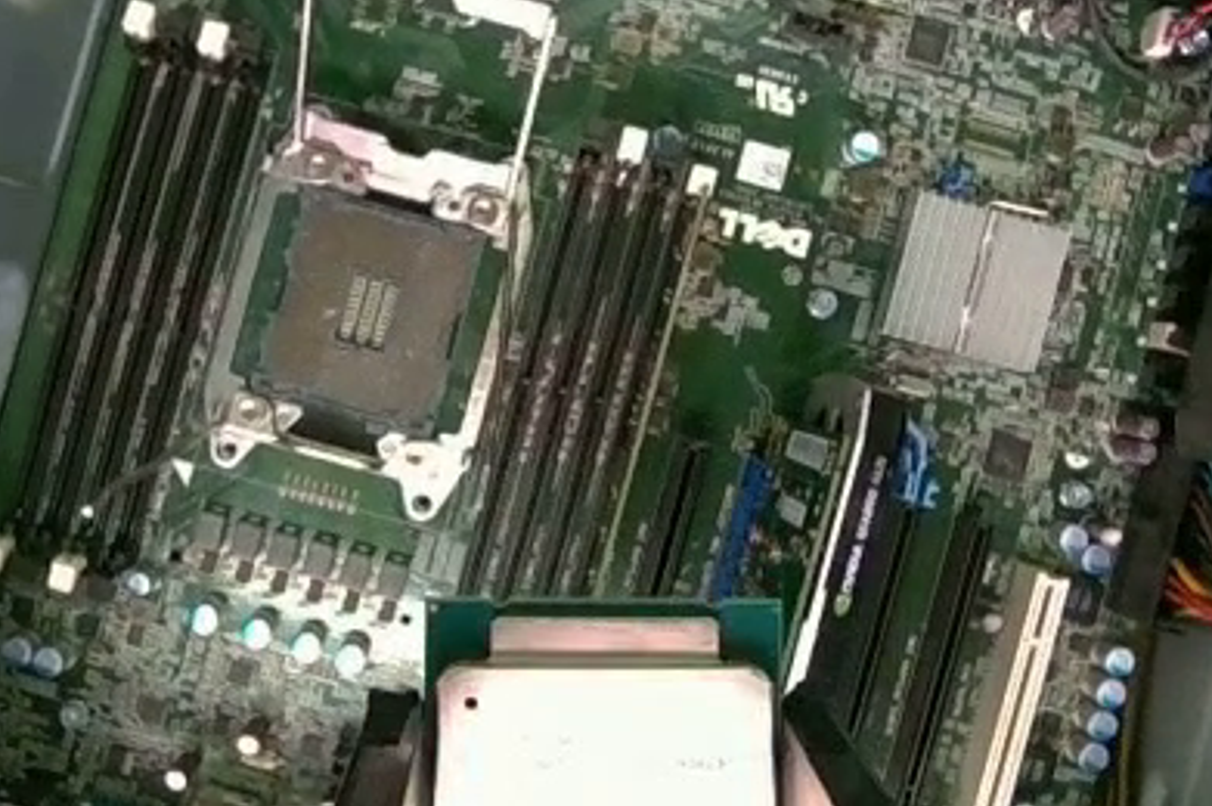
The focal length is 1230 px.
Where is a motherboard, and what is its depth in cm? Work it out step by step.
Position in the image: (537, 237)
Edges: (48, 262), (1142, 536)
Span in pixels = √((1142 - 48)² + (536 - 262)²) = 1128 px
True span ≈ 31.1 cm
Distance = focal length · true span / span in pixels = 1230 · 31.1 / 1128 = 33.9 cm
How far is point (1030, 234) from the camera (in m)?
0.336
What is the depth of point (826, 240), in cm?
34.2
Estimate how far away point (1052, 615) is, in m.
0.327
